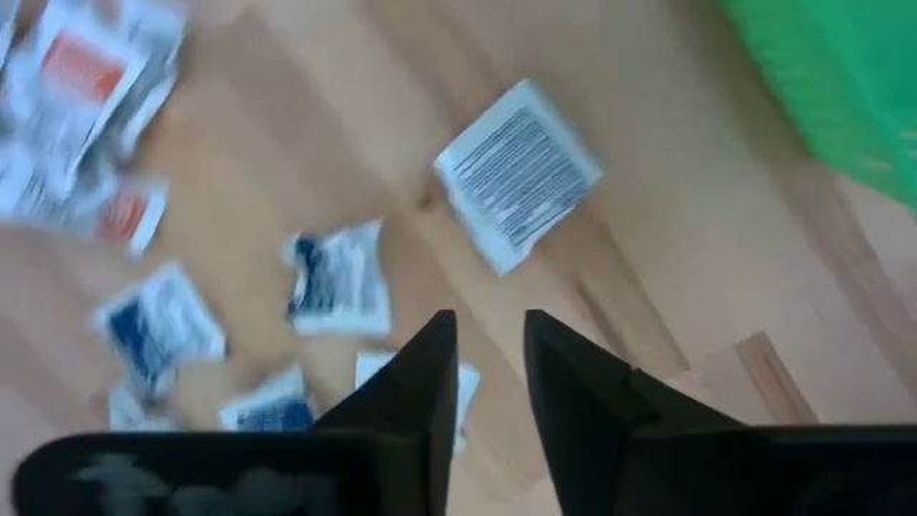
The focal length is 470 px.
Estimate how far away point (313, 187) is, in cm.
17.7
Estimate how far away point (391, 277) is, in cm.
18.1
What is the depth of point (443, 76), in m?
0.162
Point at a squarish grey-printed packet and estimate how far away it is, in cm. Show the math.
Location: (519, 172)
Edges: (464, 222), (568, 125)
Size in the image = sqrt((568 - 464)**2 + (222 - 125)**2) = 142 px
Actual size ~ 5.0 cm
Depth = focal length * actual size / size in the image = 470 * 5.0 / 142 = 16.5 cm
